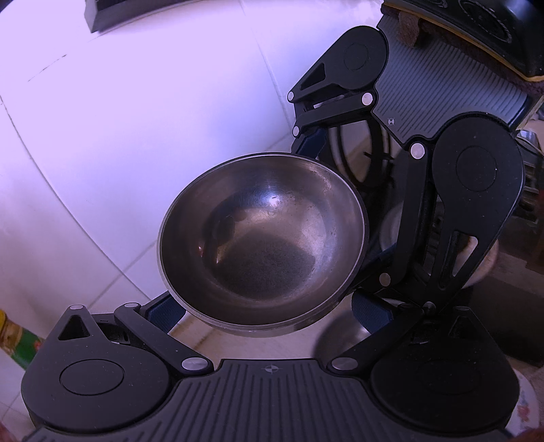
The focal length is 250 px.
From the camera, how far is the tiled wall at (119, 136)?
24.3 centimetres.
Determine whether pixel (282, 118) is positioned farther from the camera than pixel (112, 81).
Yes.
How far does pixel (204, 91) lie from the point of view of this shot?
29.9 centimetres.
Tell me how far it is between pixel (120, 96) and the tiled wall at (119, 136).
4.9 centimetres.
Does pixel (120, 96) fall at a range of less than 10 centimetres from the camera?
No.
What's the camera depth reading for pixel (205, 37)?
26.8 centimetres.
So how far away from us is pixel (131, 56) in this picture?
21.5 centimetres.
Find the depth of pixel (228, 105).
33.2 centimetres.
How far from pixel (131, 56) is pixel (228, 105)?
16.0 centimetres.
